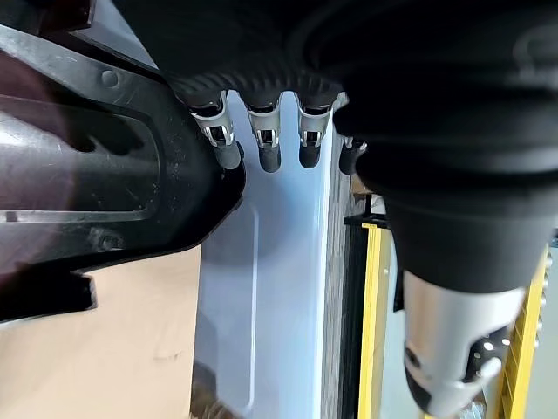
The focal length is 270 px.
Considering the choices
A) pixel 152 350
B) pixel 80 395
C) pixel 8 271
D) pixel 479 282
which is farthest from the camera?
pixel 152 350

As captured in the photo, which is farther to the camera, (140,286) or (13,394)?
(140,286)

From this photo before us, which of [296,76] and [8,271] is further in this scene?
[8,271]

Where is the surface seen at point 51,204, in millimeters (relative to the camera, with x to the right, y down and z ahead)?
(-128, -11, 150)

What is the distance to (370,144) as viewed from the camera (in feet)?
0.216

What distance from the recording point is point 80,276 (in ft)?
0.541

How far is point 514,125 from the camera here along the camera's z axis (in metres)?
0.045

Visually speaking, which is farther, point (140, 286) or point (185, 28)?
point (140, 286)

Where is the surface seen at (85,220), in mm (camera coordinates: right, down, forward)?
(-120, -3, 165)

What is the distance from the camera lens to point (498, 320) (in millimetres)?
62

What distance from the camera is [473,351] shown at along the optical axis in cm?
6.6

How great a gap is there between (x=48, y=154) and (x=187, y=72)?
0.395ft

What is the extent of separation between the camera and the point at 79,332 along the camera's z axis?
0.178m

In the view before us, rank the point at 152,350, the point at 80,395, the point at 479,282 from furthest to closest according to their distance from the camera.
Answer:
the point at 152,350
the point at 80,395
the point at 479,282

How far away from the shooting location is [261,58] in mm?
69

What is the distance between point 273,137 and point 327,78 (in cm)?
8.5

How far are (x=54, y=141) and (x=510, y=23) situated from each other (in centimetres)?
19.1

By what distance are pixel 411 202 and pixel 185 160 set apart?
20.0 cm

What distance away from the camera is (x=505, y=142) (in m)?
0.047

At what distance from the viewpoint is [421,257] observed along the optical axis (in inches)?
2.54

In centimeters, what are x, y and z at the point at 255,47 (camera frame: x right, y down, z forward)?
(-0.7, -4.3, 6.6)

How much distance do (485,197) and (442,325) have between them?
34 millimetres
